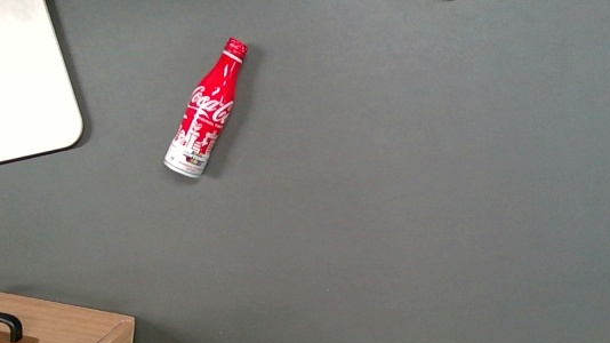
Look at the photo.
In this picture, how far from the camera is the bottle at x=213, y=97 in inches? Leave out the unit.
22.7
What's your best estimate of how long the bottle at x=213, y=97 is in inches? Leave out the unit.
7.5
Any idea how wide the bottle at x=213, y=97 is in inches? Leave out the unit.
2.0
